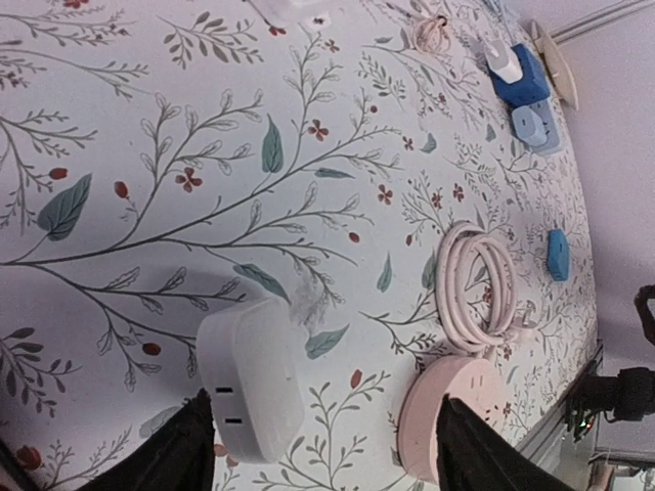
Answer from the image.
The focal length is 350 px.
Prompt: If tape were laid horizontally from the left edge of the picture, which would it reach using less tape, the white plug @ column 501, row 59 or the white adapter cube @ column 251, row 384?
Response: the white adapter cube

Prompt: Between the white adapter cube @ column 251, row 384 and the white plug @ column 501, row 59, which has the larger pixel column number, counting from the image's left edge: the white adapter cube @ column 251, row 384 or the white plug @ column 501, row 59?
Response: the white plug

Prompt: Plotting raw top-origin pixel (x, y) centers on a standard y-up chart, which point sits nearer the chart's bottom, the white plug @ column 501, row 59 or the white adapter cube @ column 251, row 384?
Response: the white plug

